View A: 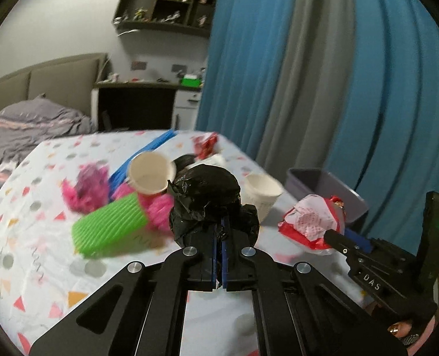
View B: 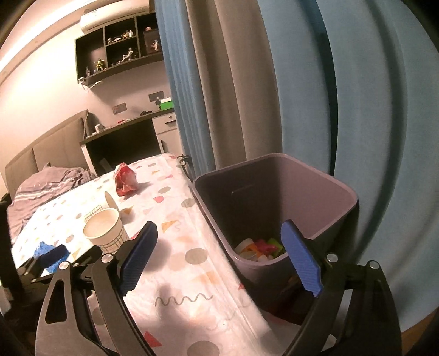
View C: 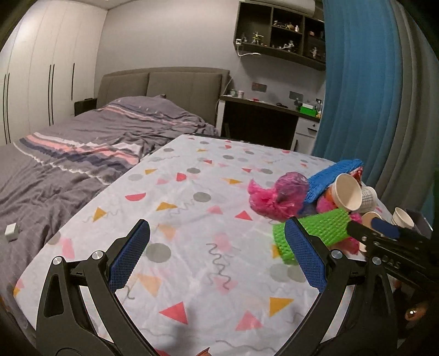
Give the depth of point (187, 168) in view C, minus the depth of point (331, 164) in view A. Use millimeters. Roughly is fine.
-131 millimetres
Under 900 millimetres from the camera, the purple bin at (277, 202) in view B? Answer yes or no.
Yes
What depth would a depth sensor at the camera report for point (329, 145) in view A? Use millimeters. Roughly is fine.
530 millimetres
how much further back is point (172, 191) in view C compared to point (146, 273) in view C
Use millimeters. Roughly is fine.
151 millimetres
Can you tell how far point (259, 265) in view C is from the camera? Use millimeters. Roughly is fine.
180 millimetres
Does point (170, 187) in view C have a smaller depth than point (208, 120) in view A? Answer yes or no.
Yes
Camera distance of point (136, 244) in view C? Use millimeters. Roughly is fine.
84 millimetres
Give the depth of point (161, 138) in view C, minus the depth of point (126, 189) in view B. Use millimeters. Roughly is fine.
539 millimetres
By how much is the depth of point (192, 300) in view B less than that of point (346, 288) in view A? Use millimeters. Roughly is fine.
37 millimetres
